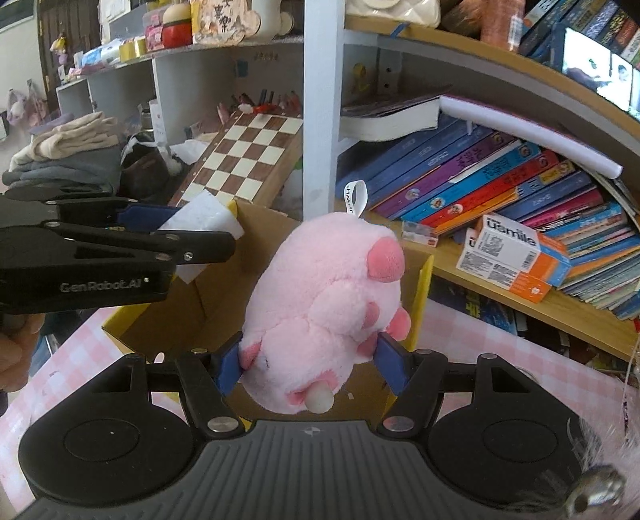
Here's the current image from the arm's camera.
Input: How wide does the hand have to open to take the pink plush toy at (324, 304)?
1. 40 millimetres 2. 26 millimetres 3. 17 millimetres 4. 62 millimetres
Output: 4. 62 millimetres
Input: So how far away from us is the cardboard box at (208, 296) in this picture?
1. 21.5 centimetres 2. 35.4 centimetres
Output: 2. 35.4 centimetres
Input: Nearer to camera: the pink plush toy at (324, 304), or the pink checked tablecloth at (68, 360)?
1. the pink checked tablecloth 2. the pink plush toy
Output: 2. the pink plush toy
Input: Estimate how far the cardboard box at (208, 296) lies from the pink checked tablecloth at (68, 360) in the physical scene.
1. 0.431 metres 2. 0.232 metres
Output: 2. 0.232 metres
